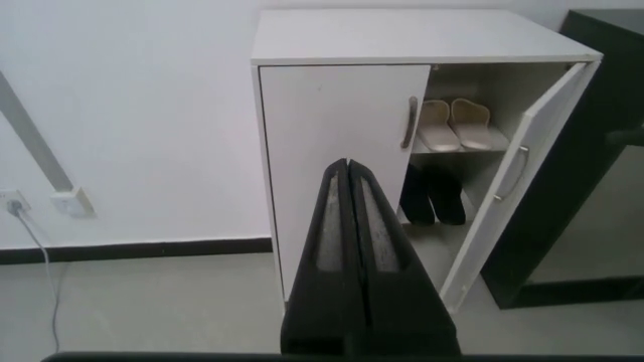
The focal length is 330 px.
Operator: Could you figure out which of the point at (x=386, y=134) and the point at (x=56, y=188) is farther away?
Robot: point at (x=56, y=188)
Operator: Would you say the point at (x=396, y=38) lies more than 0.8 m from where the camera is? Reply YES or NO.
Robot: NO.
Operator: hey which is further back, the point at (x=63, y=34) or the point at (x=83, y=210)
Robot: point at (x=83, y=210)
Operator: Find which of the point at (x=246, y=210) and the point at (x=405, y=203) lies farther from the camera.
Robot: point at (x=246, y=210)
